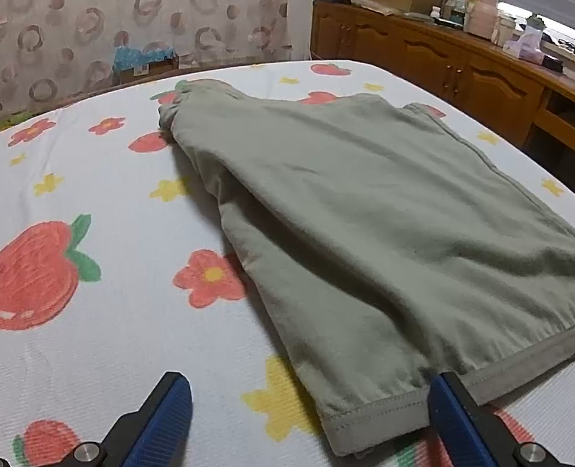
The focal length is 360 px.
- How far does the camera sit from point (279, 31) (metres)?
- Depth: 1.898 metres.
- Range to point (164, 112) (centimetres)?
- 25.5 centimetres from the camera.
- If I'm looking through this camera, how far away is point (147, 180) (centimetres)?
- Around 21.8 centimetres.
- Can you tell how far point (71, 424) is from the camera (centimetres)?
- 10.2 centimetres, roughly.
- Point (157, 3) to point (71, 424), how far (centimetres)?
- Close to 201.3 centimetres.
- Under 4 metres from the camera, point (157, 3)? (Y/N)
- Y.
